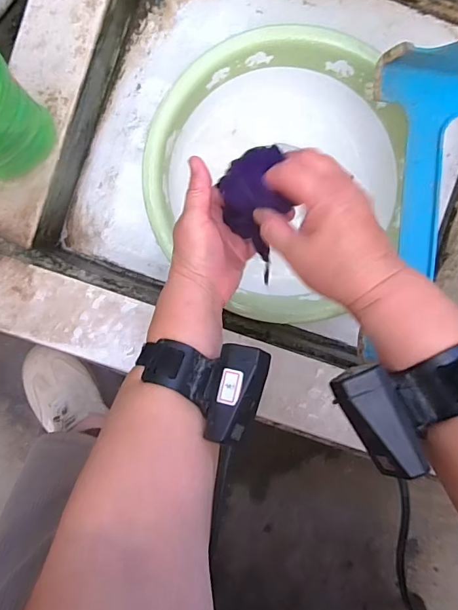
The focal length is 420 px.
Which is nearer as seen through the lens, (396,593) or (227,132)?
(227,132)

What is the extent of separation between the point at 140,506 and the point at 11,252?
372 mm

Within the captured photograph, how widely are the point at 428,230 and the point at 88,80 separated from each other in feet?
1.475

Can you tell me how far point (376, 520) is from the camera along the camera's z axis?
70.7cm

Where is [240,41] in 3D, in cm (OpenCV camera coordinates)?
(1.0, -32.8, 50.0)

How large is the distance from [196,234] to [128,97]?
0.375 m

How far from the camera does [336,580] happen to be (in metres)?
0.705

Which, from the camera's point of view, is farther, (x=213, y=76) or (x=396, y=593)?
(x=396, y=593)

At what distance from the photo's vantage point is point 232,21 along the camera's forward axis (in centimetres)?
60.1

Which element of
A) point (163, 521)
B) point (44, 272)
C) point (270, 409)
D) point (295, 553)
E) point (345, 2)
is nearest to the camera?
point (163, 521)

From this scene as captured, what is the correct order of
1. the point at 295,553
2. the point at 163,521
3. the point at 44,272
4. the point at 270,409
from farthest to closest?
1. the point at 295,553
2. the point at 270,409
3. the point at 44,272
4. the point at 163,521

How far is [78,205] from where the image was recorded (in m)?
0.608

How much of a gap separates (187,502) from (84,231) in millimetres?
460

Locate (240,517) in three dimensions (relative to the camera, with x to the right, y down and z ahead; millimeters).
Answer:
(8, 317, 669)

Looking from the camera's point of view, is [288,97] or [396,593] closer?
[288,97]

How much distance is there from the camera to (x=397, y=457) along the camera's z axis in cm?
27.9

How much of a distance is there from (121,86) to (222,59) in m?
0.181

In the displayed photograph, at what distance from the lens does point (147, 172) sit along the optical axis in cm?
50.7

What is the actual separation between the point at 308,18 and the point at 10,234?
53.3 cm

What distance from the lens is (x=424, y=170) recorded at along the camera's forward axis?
48.4cm

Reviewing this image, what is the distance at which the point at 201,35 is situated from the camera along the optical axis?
23.63 inches

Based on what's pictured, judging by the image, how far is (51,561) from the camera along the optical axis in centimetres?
25.5

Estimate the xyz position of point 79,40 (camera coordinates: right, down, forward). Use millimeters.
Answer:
(-187, -329, 476)
